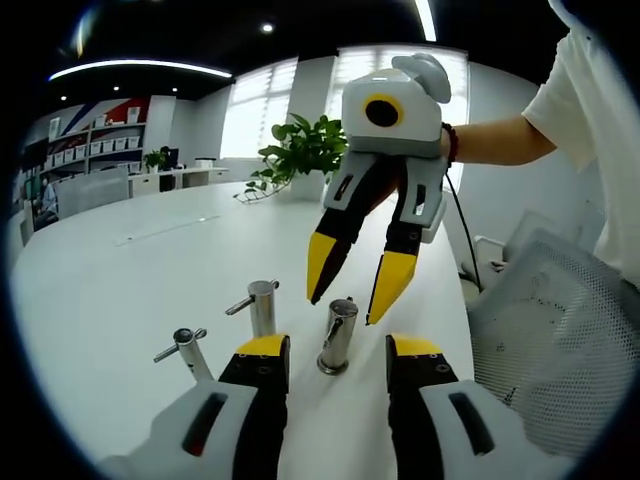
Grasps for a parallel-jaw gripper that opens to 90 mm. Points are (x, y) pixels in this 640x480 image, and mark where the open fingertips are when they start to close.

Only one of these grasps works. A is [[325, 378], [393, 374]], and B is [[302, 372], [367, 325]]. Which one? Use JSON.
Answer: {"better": "B", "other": "misses"}

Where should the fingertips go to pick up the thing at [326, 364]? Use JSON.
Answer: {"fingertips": [[309, 335], [364, 347]]}

